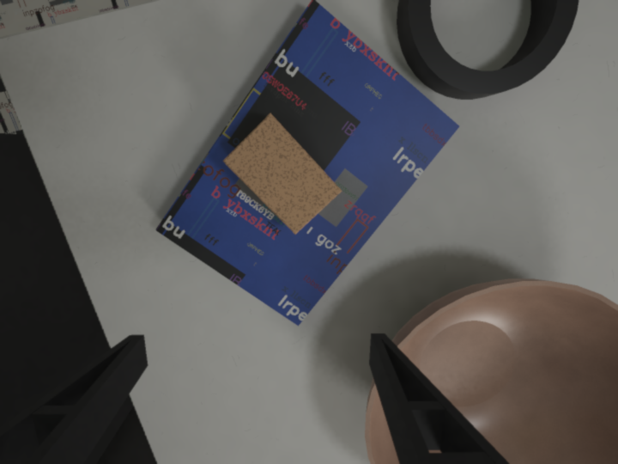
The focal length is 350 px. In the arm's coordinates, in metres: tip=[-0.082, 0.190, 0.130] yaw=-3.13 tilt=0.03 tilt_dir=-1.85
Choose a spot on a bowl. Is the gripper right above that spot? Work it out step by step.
Bowl: at (518, 369)
Going straight down, the gripper lands at: (280, 237)
Offset right in the picture ≈ 0.193 m
Offset up in the picture ≈ -0.116 m
Picture right, in the arm's axes = (cos(yaw), sin(yaw)) = (cos(-3.13), sin(-3.13)) = (-1.000, -0.012)
Picture up, in the arm's axes = (-sin(yaw), cos(yaw)) = (0.012, -1.000)
Move = offset right * picture right + offset up * picture up = 0.193 * (-1.000, -0.012) + (-0.116) * (0.012, -1.000) = (-0.194, 0.114) m
New position = tip + move = (-0.082, 0.190) + (-0.194, 0.114) = (-0.276, 0.304) m
Distance to move = sqrt((-0.194)^2 + 0.114^2) = 0.225 m
Lined up (within 0.02 m)? 0.225 >= 0.02, so no
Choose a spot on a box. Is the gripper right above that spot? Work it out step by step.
Box: at (281, 174)
Going straight down, the gripper lands at: (280, 237)
Offset right in the picture ≈ 0.003 m
Offset up in the picture ≈ 0.044 m
Picture right, in the arm's axes = (cos(yaw), sin(yaw)) = (cos(-3.13), sin(-3.13)) = (-1.000, -0.012)
Picture up, in the arm's axes = (-sin(yaw), cos(yaw)) = (0.012, -1.000)
Move = offset right * picture right + offset up * picture up = 0.003 * (-1.000, -0.012) + 0.044 * (0.012, -1.000) = (-0.002, -0.044) m
New position = tip + move = (-0.082, 0.190) + (-0.002, -0.044) = (-0.084, 0.146) m
Distance to move = sqrt((-0.002)^2 + (-0.044)^2) = 0.044 m
Lined up (within 0.02 m)? 0.044 >= 0.02, so no
